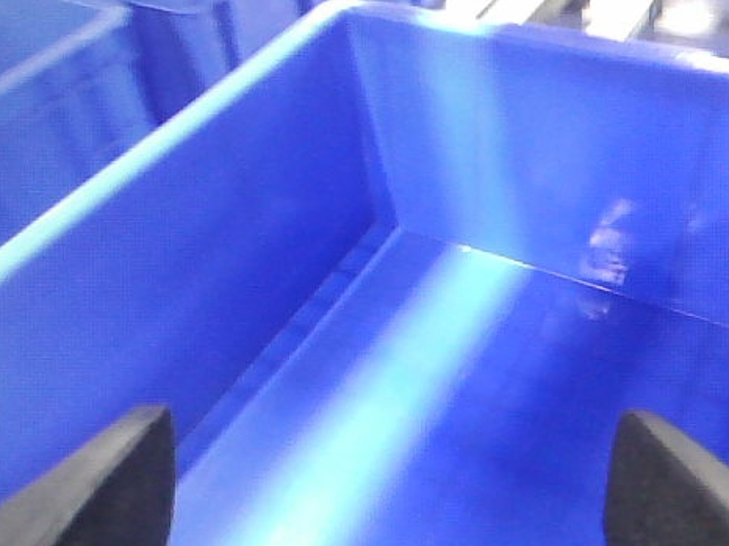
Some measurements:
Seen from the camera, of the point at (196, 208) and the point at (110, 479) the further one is the point at (196, 208).
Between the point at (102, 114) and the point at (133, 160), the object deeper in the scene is the point at (102, 114).
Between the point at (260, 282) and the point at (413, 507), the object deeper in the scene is the point at (260, 282).
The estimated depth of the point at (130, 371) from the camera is 0.415 m.
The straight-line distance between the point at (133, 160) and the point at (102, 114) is 0.182 m.
